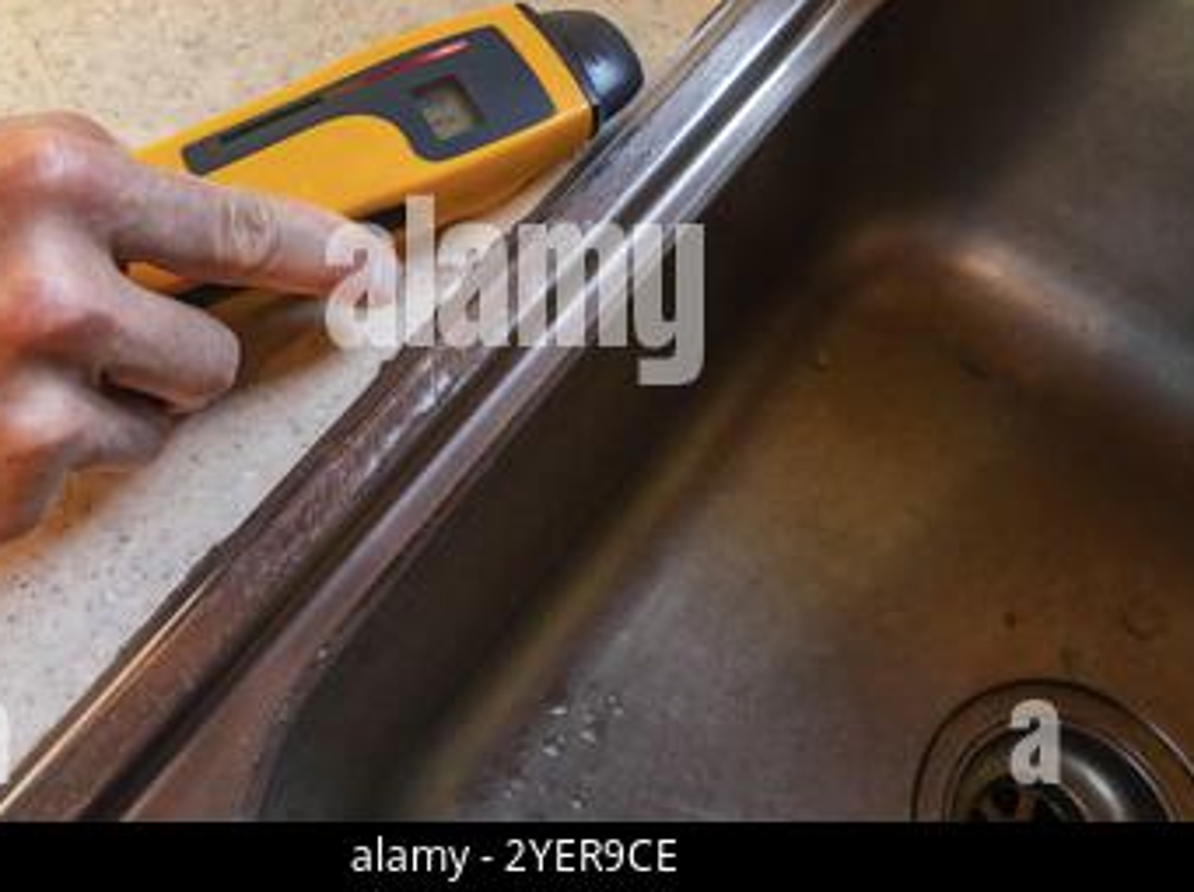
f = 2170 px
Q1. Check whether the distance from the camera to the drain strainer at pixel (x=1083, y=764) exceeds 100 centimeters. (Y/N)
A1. N

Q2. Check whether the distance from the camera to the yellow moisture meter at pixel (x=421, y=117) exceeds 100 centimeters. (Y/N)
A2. N

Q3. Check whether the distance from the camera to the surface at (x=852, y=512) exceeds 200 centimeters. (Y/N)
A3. N

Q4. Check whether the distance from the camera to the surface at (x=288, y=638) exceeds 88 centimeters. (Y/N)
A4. N

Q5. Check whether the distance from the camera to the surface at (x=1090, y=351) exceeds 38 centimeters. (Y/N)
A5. Y

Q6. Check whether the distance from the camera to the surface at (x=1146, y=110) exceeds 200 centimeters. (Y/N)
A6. N

